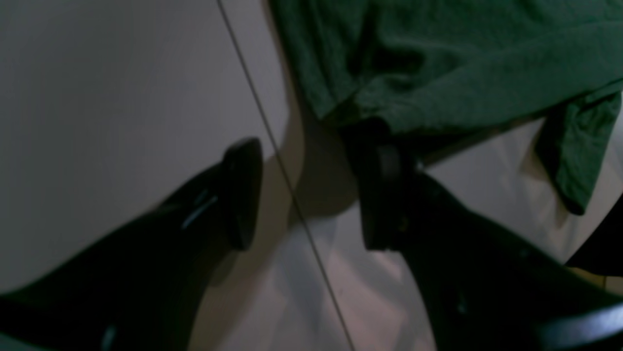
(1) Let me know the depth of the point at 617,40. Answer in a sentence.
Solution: The scene depth at the point at 617,40 is 23 centimeters.
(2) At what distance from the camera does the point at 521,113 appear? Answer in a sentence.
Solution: Relative to the camera, the point at 521,113 sits at a depth of 19 centimeters.
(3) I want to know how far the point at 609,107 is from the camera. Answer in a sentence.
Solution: From where the picture was taken, the point at 609,107 is about 25 centimeters away.
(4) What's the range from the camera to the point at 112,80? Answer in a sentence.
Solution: From the lens, the point at 112,80 is about 11 centimeters away.
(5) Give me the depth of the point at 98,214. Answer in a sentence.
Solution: In camera coordinates, the point at 98,214 has a depth of 11 centimeters.
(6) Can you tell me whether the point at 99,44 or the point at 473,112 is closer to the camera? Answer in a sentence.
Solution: From the camera's viewpoint, the closer of the point at 99,44 and the point at 473,112 is the point at 99,44.
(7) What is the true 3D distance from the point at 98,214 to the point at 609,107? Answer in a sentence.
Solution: The point at 609,107 lies at a distance from the point at 98,214 of about 40 centimeters.
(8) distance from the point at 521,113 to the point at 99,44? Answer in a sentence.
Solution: The real-world distance between the point at 521,113 and the point at 99,44 is approximately 25 centimeters.
